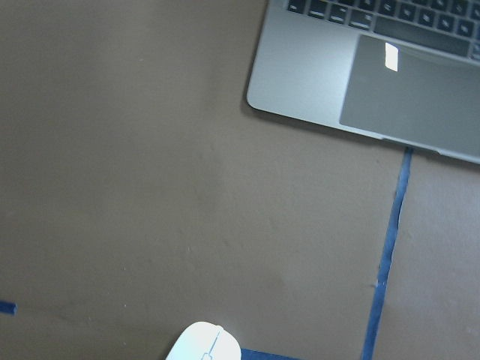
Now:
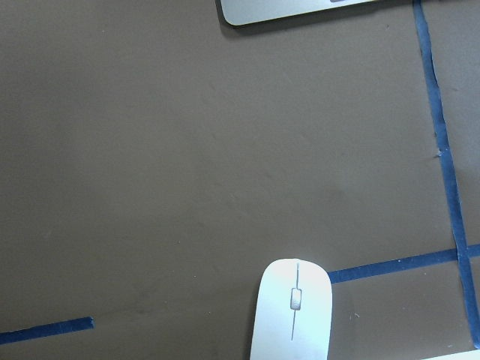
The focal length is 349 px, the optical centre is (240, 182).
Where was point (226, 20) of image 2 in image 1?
[247, 99]
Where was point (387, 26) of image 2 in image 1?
[376, 161]
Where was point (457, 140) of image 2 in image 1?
[395, 280]
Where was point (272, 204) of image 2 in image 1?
[220, 269]
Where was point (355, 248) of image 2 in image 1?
[274, 337]
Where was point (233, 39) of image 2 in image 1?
[247, 116]
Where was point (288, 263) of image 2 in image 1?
[210, 328]
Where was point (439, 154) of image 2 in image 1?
[376, 284]
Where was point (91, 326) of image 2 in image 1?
[12, 313]
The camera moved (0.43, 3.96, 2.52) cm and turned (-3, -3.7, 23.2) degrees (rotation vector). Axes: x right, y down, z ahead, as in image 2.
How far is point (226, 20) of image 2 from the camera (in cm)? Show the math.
Match in image 1: (247, 99)
Lens distortion: small
Without the rotation = (247, 99) rotated by (3, 3.7, -23.2) degrees = (232, 79)
Shift in y = 79 − 20 = 59 px
Pixels from centre = 79 − 182 = -103 px
Depth = (focal length × move down − pixels from centre × move ahead) / shift = (349 × 3.96 − (-103) × 2.52) / 59 = (1382.04 − (-259.56)) / 59 = 1641.6 / 59 = 27.8 cm
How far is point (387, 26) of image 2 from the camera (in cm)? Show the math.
Match in image 1: (376, 161)
Lens distortion: small
Without the rotation = (376, 161) rotated by (3, 3.7, -23.2) degrees = (379, 84)
Shift in y = 84 − 26 = 58 px
Pixels from centre = 84 − 182 = -98 px
Depth = (focal length × move down − pixels from centre × move ahead) / shift = (349 × 3.96 − (-98) × 2.52) / 58 = (1382.04 − (-246.96)) / 58 = 1629 / 58 = 28.1 cm
